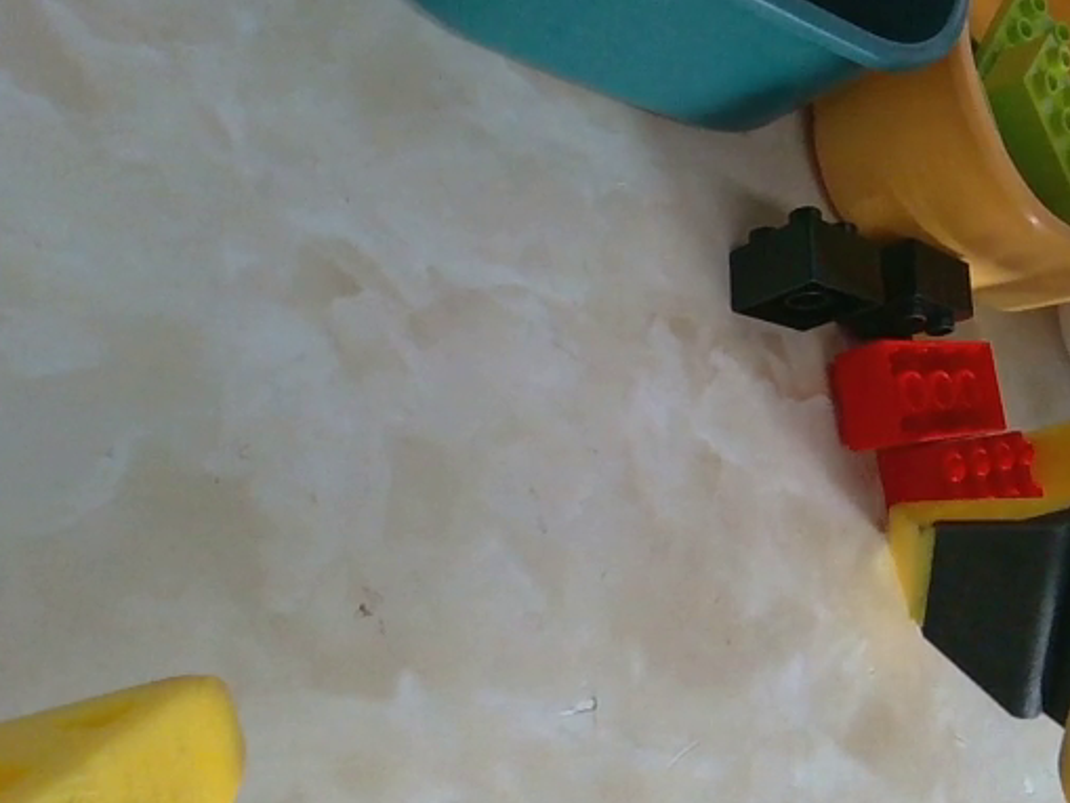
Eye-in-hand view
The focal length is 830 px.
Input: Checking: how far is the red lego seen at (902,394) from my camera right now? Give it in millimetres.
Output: The camera is 250 mm from the red lego seen at (902,394).
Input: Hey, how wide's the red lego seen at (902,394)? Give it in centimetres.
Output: That'd be about 3.1 cm.
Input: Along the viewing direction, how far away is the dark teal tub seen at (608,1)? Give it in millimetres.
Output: 173 mm from the camera.
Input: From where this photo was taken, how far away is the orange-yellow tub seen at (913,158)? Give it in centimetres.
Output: It's roughly 24.4 cm from the lens.
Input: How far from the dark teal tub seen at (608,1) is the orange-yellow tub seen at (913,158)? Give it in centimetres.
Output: It comes to 11.3 cm.
